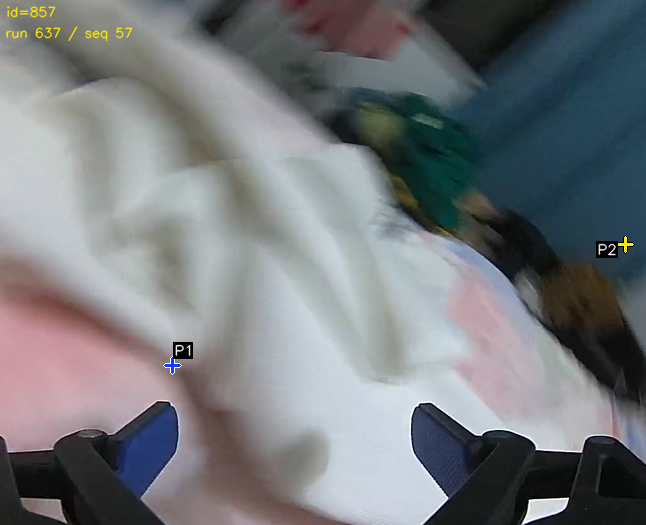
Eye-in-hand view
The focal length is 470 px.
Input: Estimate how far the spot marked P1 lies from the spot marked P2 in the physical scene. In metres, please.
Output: around 2.23 m
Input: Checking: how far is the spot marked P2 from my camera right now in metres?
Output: around 1.88 m
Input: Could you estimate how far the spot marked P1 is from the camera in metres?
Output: around 0.24 m
